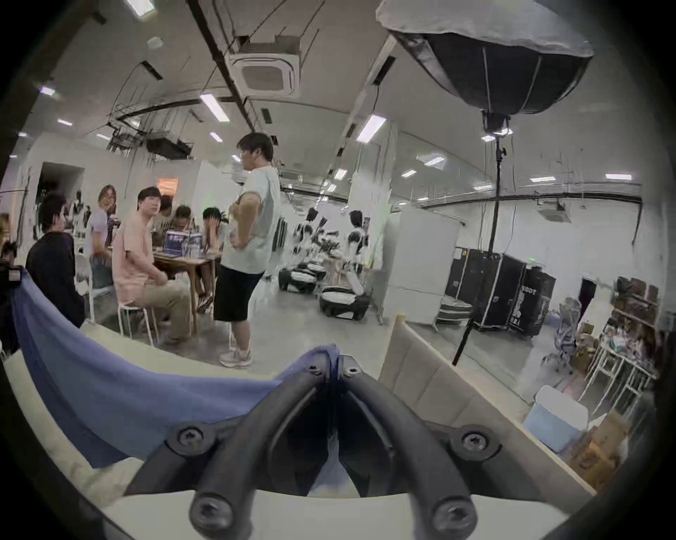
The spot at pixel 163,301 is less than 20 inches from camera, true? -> No
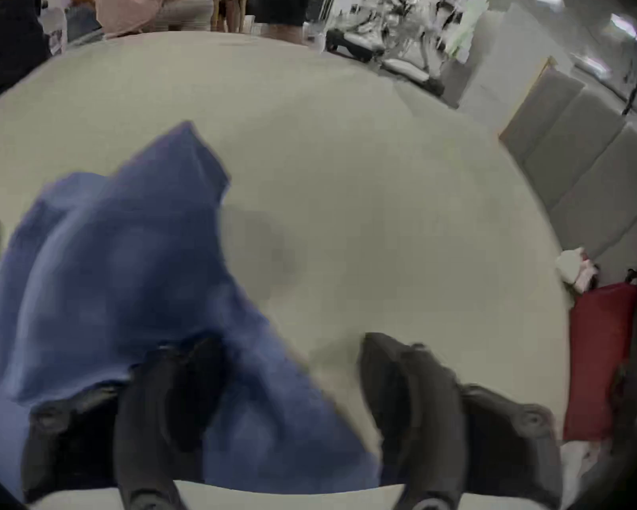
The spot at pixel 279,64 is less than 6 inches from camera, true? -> No
